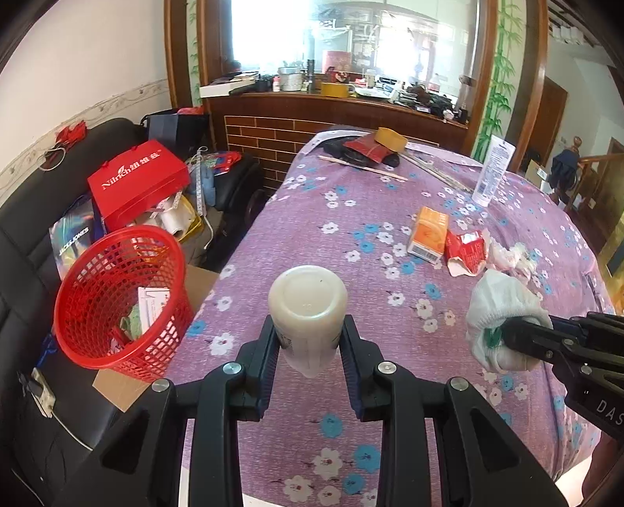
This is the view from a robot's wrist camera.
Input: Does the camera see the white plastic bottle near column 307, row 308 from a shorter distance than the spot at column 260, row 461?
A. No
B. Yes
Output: B
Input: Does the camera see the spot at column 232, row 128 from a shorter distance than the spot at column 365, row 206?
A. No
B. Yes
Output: A
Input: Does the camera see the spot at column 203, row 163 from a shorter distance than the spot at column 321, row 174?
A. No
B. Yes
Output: A
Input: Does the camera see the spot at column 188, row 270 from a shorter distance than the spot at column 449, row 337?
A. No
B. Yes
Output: A
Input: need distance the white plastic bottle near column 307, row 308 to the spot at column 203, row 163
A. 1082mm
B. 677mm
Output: A
